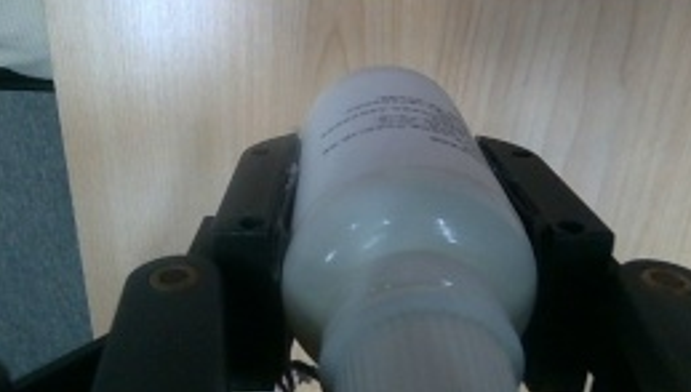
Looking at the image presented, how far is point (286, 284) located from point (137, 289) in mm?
18

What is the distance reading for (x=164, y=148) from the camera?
26.9 cm

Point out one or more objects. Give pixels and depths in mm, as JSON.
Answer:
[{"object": "small white bottle", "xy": [404, 241], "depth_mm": 70}]

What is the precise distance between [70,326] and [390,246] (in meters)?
1.141

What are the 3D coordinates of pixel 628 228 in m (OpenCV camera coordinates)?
(0.140, 0.015, 0.292)

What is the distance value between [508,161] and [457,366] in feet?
0.151

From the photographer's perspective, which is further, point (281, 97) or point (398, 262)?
point (281, 97)

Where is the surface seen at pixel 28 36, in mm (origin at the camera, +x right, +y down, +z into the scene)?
(-165, -83, 291)

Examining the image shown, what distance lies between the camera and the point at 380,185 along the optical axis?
0.238 feet

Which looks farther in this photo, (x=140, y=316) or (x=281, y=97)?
(x=281, y=97)

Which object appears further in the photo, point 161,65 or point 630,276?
point 161,65

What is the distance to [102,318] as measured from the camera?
312 millimetres

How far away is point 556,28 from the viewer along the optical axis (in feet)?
0.811

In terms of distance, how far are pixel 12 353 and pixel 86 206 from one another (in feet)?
3.270

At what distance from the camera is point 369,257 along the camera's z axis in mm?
70

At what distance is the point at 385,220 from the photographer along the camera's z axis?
7.0 centimetres

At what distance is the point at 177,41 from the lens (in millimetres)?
247

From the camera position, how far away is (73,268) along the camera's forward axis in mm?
1001
